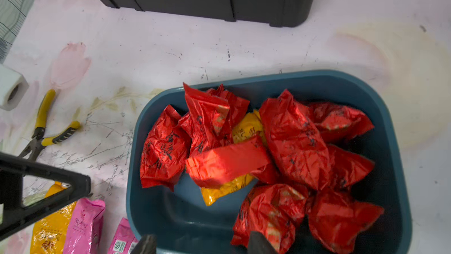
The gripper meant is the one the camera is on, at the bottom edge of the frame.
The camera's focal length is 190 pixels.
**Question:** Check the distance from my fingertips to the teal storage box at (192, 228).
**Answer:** Something like 154 millimetres.

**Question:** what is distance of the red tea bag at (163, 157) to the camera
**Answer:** The depth is 233 millimetres.

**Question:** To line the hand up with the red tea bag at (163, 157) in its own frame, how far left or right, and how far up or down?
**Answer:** The alignment correction needed for the red tea bag at (163, 157) in the gripper frame is 45 millimetres to the left and 39 millimetres down.

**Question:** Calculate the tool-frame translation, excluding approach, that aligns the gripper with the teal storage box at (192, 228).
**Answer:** It's 11 millimetres to the left and 115 millimetres down.

